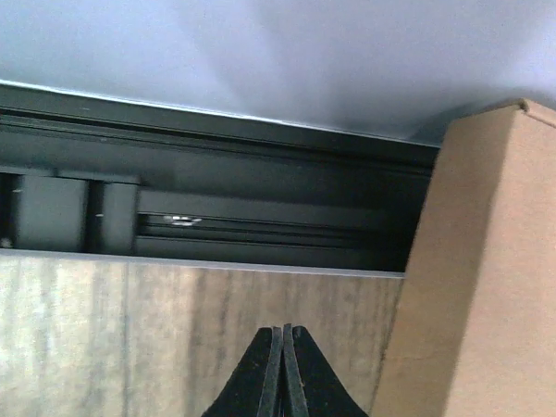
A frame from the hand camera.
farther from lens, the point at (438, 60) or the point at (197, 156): the point at (197, 156)
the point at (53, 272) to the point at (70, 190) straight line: 31 millimetres
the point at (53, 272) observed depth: 112 millimetres
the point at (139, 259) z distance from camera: 123 millimetres
